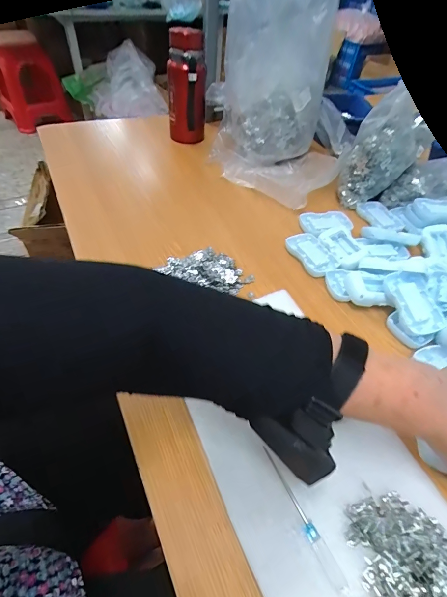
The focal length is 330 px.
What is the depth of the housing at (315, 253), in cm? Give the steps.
Opposite edges: (288, 237), (324, 276)
True size ≈ 8.7 cm
Size in the image = √((324 - 288)² + (276 - 237)²) = 53 px
Depth = focal length × true size / size in the image = 330 × 8.7 / 53 = 54.2 cm
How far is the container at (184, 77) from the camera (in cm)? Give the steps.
Opposite edges: (186, 26), (186, 143)
True size ≈ 27.7 cm
Size in the image = 143 - 26 = 117 px
Depth = focal length × true size / size in the image = 330 × 27.7 / 117 = 78.1 cm
